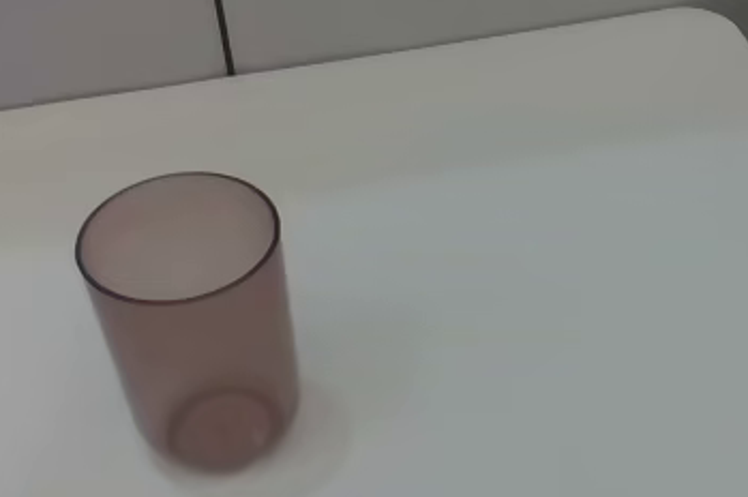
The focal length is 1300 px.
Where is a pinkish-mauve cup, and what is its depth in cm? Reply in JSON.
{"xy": [191, 322], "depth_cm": 42.8}
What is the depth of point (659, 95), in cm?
66.1
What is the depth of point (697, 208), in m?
0.593
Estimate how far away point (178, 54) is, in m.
0.674
